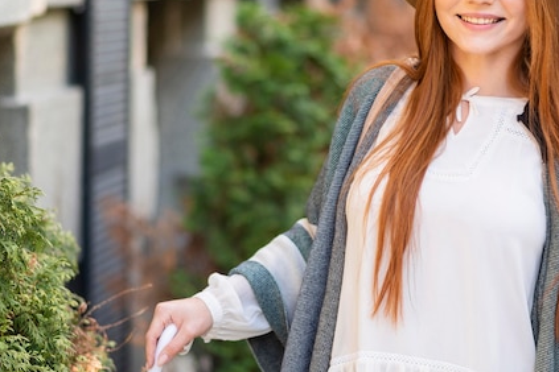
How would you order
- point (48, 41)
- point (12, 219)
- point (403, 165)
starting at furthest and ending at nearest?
1. point (48, 41)
2. point (403, 165)
3. point (12, 219)

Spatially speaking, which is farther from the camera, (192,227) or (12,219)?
(192,227)

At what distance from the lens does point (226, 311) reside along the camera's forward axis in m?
4.28

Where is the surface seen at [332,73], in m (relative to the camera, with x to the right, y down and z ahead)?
(0.22, -0.48, 9.32)

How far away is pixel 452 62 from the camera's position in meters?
4.42

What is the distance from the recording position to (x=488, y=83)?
436cm

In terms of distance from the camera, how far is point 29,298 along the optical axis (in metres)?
3.41

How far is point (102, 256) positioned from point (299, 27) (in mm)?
1903

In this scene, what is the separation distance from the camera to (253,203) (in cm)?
893

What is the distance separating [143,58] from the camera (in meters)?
10.0

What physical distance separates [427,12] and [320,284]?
58 cm

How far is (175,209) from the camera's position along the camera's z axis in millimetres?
11080

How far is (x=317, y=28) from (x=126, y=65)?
120 centimetres

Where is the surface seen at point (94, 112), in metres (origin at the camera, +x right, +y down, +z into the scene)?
(-0.69, -0.27, 8.14)

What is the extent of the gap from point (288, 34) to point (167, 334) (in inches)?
206

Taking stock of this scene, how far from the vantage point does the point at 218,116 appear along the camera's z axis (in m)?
9.23

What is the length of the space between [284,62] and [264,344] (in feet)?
14.8

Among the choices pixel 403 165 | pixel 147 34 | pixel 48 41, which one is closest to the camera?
pixel 403 165

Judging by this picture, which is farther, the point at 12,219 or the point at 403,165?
the point at 403,165

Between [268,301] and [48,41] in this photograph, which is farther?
[48,41]

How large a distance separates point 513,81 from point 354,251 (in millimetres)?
481

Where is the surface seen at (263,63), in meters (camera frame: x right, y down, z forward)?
(-0.07, -0.51, 9.14)

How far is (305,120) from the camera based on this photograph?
29.6ft
